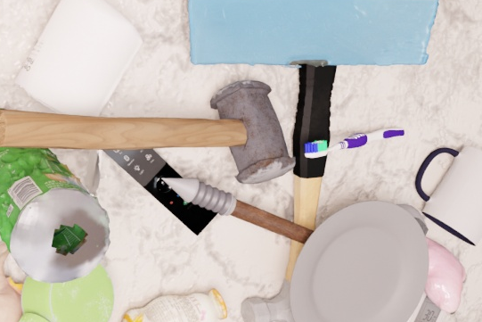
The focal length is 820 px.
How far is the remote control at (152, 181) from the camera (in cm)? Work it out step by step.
Edges: (109, 150), (201, 232)
Actual size parallel to the image plane ≈ 12.4 cm
Size in the image = √((201 - 109)² + (232 - 150)²) = 123 px
Distance = focal length × actual size / size in the image = 820 × 12.4 / 123 = 82.7 cm
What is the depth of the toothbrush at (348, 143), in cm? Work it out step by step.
Edges: (303, 150), (405, 133)
Actual size parallel to the image plane ≈ 11.2 cm
Size in the image = √((405 - 303)² + (150 - 133)²) = 103 px
Distance = focal length × actual size / size in the image = 820 × 11.2 / 103 = 89.2 cm
